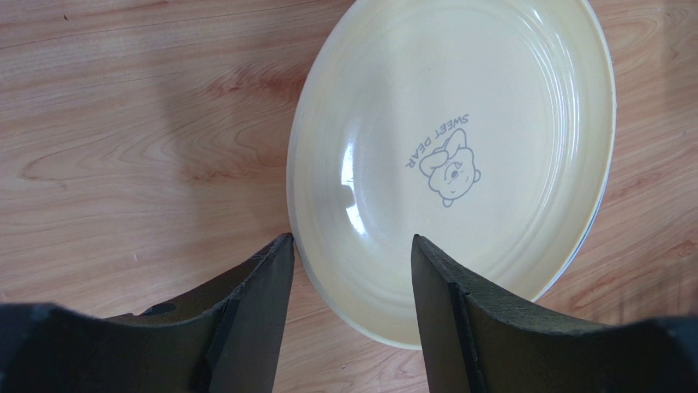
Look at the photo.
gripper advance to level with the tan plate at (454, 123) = 8.3 centimetres
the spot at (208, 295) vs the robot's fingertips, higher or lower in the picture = lower
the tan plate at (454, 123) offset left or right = right: 5.8 centimetres
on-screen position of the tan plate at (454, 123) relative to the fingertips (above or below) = above
